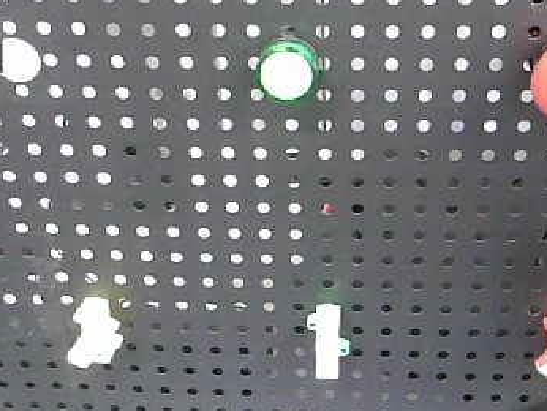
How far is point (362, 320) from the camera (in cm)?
42.3
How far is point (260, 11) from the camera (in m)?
0.35
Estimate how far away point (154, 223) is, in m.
0.40
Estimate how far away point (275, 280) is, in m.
0.41
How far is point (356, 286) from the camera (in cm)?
41.3
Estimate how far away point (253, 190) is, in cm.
38.9
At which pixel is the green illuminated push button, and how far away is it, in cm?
(288, 70), 34.6 cm
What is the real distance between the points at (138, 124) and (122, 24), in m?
0.05
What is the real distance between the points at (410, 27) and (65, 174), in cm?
18.7
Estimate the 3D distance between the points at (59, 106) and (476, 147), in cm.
20.1
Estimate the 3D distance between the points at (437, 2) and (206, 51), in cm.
10.7
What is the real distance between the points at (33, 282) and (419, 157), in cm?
22.4
